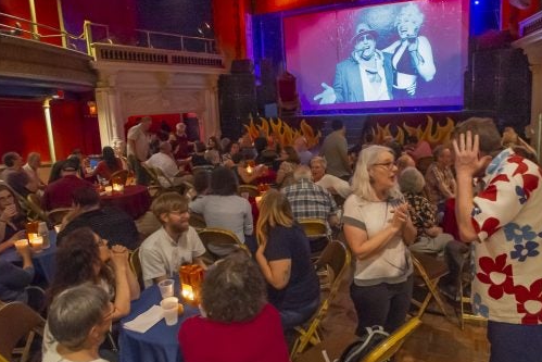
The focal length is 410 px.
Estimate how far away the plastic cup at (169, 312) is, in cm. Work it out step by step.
Edge pixels: (168, 296), (174, 325)
Real span: about 15.4 cm
Span in pixels = sqrt((174 - 168)^2 + (325 - 296)^2) = 30 px
Distance = focal length * real span / span in pixels = 410 * 15.4 / 30 = 210.5 cm
